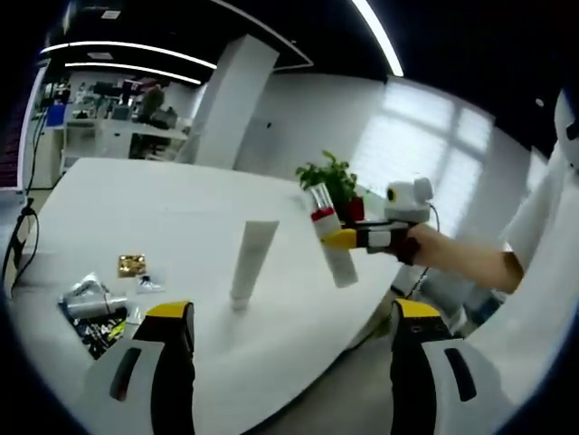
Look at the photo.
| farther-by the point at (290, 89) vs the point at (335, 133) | 0.45 m |
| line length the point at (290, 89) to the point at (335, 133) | 1.44 m |
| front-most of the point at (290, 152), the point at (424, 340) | the point at (424, 340) |
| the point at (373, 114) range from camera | 2.29 m |
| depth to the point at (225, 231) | 0.56 m |
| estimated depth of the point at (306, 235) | 0.78 m |
